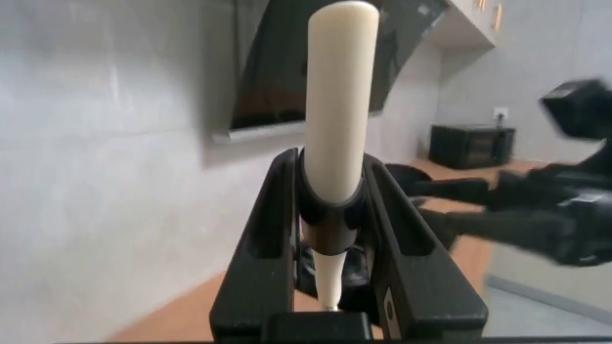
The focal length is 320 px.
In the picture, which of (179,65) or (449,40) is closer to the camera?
(179,65)

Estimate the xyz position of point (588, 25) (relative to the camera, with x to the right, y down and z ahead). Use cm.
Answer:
(134.8, -69.9, 150.1)

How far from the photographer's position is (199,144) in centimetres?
68.7

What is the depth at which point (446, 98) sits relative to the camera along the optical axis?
6.289 ft

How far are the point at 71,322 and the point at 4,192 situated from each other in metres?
0.254

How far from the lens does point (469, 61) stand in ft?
5.948

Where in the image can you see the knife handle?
(336, 134)

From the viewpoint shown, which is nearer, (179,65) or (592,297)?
(179,65)

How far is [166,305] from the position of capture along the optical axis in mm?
664

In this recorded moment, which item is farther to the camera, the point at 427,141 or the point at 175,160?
the point at 427,141

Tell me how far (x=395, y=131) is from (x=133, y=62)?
1162 mm

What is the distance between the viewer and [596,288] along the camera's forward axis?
141.5 cm

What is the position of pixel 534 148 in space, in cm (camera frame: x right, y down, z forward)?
(123.5, -13.0, 169.5)

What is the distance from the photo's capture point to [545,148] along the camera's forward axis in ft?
5.467

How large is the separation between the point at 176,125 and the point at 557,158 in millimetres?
1853

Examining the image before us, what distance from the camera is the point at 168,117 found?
612 mm

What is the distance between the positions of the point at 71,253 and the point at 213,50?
465 mm

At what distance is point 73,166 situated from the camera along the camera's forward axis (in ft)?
1.610
